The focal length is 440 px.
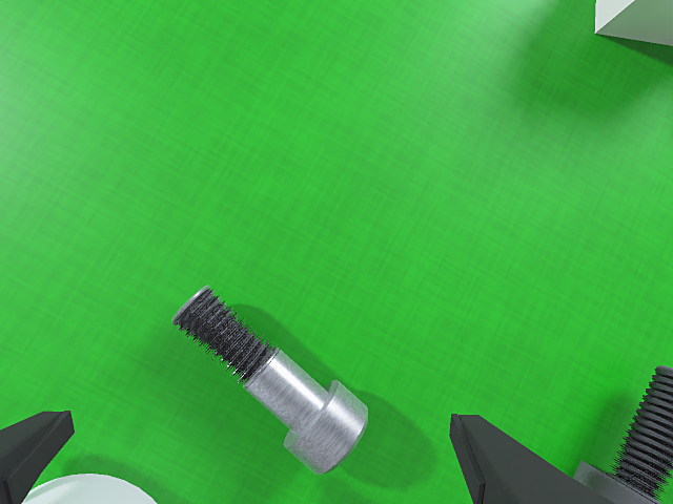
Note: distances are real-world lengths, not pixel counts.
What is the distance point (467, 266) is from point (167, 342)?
0.431ft

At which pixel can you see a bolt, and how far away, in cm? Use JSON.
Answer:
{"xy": [279, 384], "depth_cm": 15.9}

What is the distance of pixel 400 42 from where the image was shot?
20.2 centimetres

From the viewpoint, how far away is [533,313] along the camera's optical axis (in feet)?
0.652

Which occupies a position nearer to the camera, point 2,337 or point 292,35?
point 2,337

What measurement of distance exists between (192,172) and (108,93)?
1.88 inches

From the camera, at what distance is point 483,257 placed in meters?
0.198

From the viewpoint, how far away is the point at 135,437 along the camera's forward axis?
17.6cm

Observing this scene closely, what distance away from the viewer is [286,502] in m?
0.180

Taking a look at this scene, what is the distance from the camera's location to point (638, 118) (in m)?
0.213

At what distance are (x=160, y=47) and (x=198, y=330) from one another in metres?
0.122

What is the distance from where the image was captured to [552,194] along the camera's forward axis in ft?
0.671

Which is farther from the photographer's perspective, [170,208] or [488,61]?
[488,61]

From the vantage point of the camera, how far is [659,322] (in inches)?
8.08

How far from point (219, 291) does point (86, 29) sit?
0.406 feet

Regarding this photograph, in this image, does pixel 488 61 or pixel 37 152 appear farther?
pixel 488 61

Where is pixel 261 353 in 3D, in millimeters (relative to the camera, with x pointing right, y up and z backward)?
(-28, -38, -164)

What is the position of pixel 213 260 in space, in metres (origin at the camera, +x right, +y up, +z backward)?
(-0.051, -0.004, -0.185)
